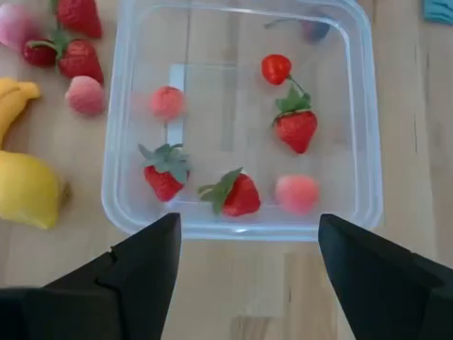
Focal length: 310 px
Moving the lemon away from the photo's centre by pushing: which side is the pusher on, right or left? Right
Suppose a robot drags the lemon a little to the right. Relative to the image, is that away from the centre or toward the centre? Toward the centre
